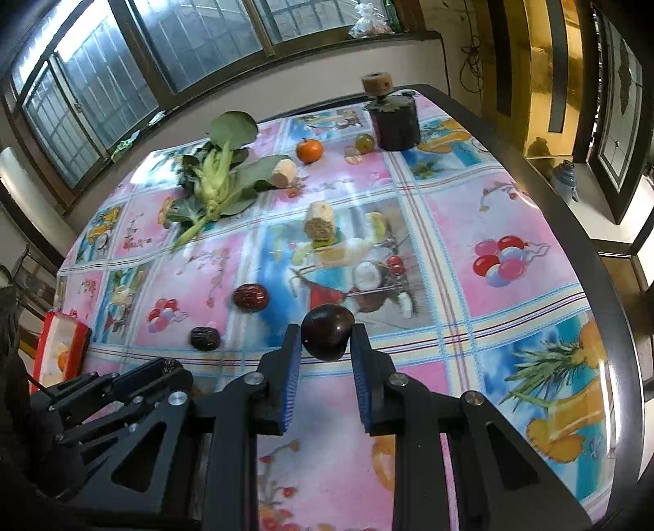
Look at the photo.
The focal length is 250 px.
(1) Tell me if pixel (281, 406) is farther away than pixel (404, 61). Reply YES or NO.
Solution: NO.
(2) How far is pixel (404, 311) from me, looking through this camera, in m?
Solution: Approximately 0.139m.
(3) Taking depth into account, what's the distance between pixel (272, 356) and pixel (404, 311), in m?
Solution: Approximately 0.083m.
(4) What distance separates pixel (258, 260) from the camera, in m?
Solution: Approximately 0.199m.
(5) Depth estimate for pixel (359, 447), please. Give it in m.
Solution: Approximately 0.102m.
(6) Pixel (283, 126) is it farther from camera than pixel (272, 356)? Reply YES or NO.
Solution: YES.
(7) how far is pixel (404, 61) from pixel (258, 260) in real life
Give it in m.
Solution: Approximately 1.084m.
